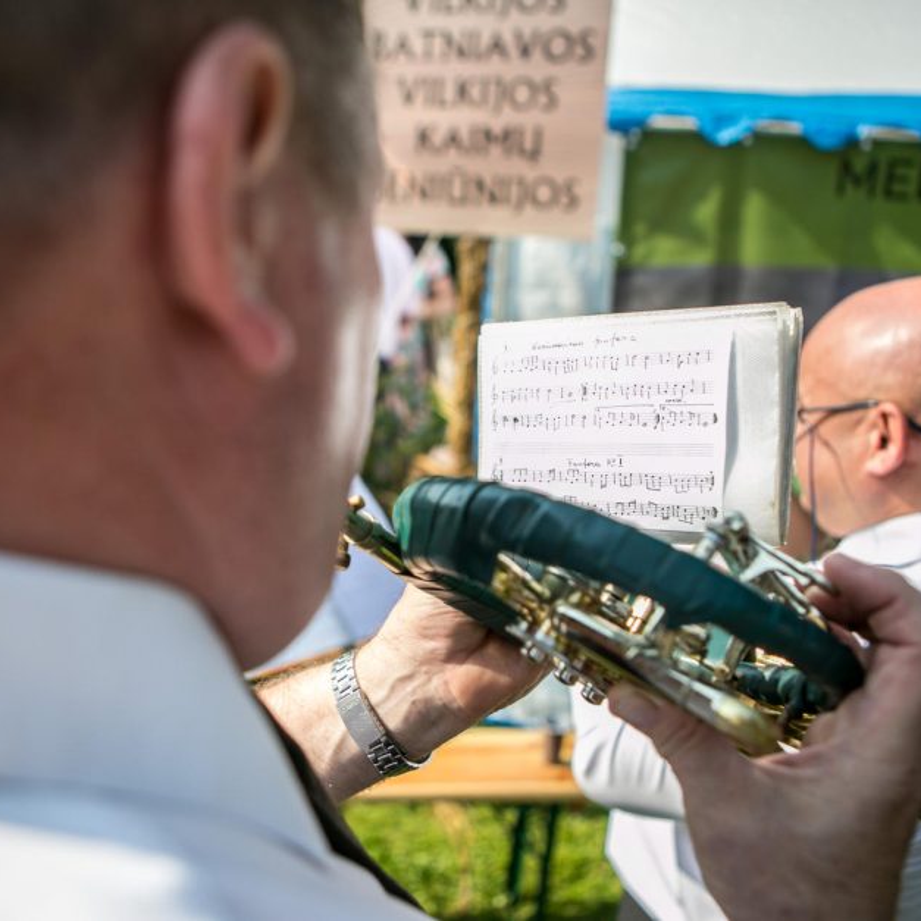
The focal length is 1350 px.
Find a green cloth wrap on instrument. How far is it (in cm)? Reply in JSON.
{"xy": [601, 553], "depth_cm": 54.8}
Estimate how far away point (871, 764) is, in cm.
57.0
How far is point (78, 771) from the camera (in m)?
0.449
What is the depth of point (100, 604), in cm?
45.5
